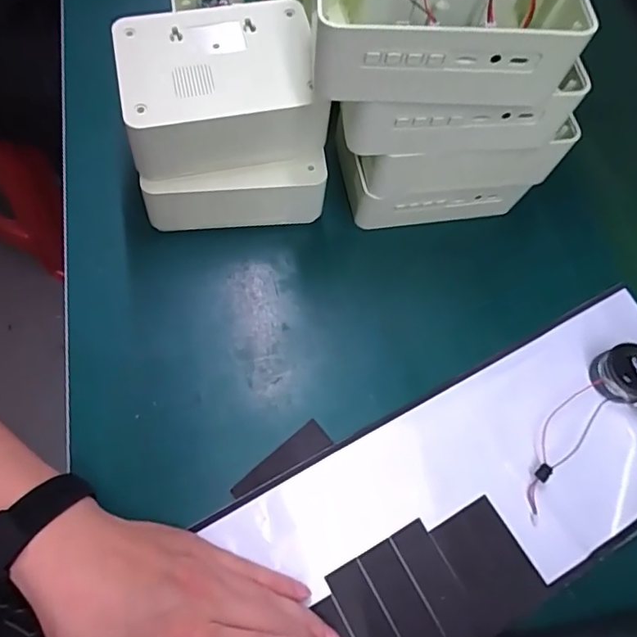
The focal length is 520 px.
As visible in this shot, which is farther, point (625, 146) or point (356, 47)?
point (625, 146)

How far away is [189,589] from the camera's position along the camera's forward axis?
28.6 cm

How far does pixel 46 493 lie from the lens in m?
0.289

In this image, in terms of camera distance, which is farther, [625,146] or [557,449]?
[625,146]

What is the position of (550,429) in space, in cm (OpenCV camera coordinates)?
(15.9, 7.6, 38.7)

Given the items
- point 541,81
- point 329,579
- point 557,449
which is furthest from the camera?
point 557,449

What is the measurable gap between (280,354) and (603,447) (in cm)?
23.3

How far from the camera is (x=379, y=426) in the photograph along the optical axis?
1.239 ft

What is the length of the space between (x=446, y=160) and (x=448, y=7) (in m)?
0.098

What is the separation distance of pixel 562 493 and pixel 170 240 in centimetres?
33.8

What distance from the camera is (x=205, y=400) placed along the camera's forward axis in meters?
0.371

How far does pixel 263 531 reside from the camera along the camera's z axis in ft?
1.140

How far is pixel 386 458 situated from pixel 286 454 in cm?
6.8

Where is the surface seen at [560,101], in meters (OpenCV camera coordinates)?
(0.142, -0.130, 0.316)

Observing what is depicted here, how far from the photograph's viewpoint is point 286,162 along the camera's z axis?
0.380 metres

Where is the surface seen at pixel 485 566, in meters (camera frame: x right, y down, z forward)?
(0.104, 0.157, 0.356)

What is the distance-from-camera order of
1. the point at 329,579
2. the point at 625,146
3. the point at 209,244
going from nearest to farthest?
the point at 329,579, the point at 209,244, the point at 625,146

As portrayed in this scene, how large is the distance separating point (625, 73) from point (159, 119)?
44.7cm

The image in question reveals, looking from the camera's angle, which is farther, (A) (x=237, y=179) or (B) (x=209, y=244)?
(B) (x=209, y=244)

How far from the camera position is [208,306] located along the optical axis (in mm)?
403

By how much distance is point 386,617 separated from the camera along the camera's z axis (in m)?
0.336

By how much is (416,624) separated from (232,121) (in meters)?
0.331

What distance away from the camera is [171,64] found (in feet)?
1.111
